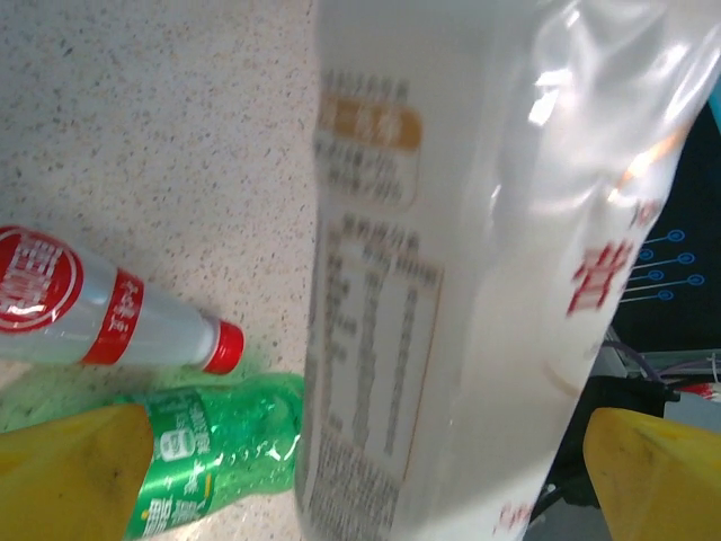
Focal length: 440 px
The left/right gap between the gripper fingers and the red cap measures 2.9 inches to the left.
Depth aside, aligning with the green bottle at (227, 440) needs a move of 2.5 inches to the left and 3.3 inches down.
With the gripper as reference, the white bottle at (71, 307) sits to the left.
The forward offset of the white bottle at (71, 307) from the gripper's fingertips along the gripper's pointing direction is 3.1 inches.
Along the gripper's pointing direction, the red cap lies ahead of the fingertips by 4.9 inches.
